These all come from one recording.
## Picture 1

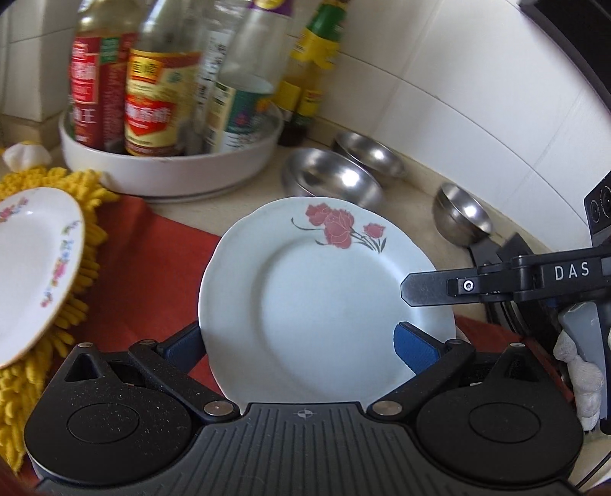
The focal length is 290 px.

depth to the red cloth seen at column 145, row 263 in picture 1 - 8 inches
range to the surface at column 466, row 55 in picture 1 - 13 inches
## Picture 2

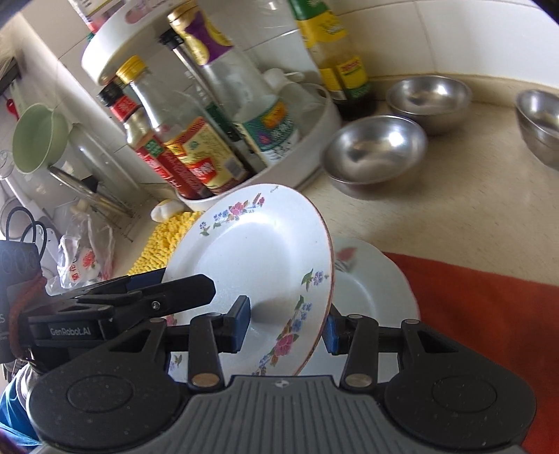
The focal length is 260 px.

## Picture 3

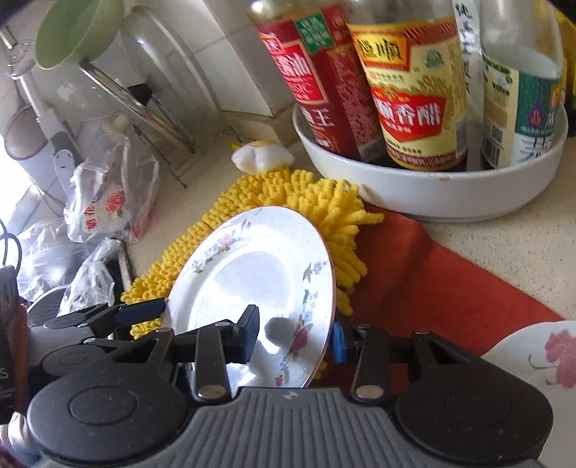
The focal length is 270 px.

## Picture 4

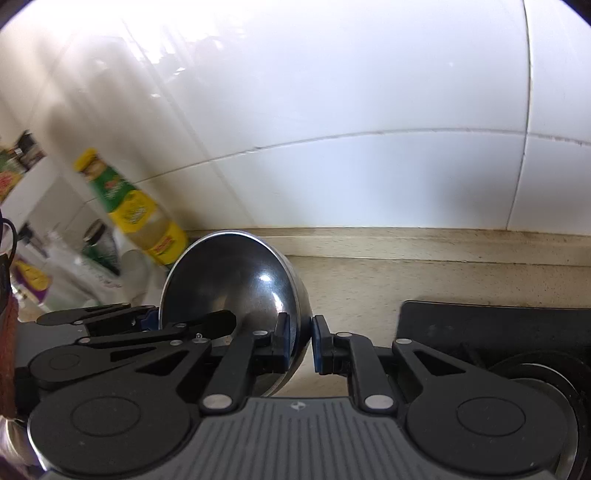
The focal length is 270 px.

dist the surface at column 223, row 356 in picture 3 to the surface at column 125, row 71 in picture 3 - 19 inches
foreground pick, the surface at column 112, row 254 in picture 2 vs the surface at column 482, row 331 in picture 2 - The surface at column 482, row 331 in picture 2
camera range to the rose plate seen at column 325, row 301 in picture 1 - 7 inches
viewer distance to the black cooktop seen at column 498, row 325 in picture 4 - 9 inches
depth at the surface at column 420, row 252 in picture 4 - 12 inches
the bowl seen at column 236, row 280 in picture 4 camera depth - 7 inches
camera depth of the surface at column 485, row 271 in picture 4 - 11 inches
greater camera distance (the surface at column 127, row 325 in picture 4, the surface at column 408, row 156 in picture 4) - The surface at column 408, row 156 in picture 4
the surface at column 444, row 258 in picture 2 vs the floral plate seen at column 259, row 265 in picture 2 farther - The surface at column 444, row 258 in picture 2
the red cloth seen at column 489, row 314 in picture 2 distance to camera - 6 inches
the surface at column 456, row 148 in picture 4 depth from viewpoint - 8 inches
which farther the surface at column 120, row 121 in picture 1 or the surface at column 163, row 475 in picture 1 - The surface at column 120, row 121 in picture 1
